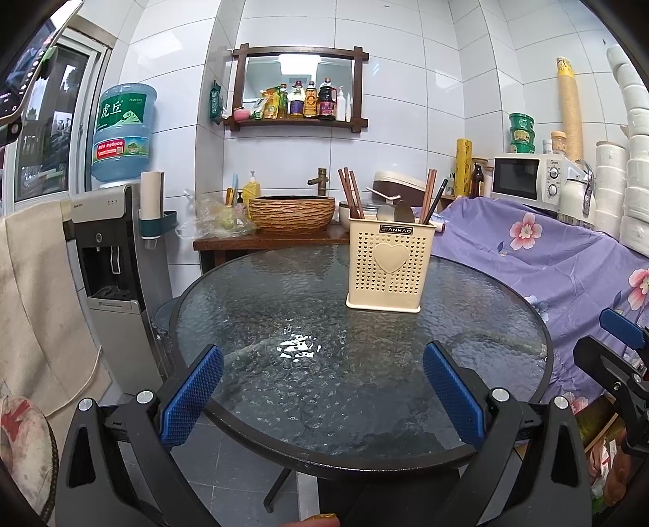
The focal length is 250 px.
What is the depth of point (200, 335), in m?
0.333
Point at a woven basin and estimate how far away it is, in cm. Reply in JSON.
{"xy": [292, 213], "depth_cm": 93.1}
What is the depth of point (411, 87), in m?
1.144
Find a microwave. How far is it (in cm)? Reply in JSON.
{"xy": [527, 183], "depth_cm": 77.1}
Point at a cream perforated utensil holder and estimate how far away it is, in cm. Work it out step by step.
Pixel: (388, 268)
Opposite edges: (349, 263), (427, 268)
Size in the image = √((427 - 349)² + (268 - 263)²) = 78 px
Physical size ≈ 13.1 cm
Depth = focal length · physical size / size in the image = 250 · 13.1 / 78 = 42.0 cm
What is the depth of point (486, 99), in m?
0.974
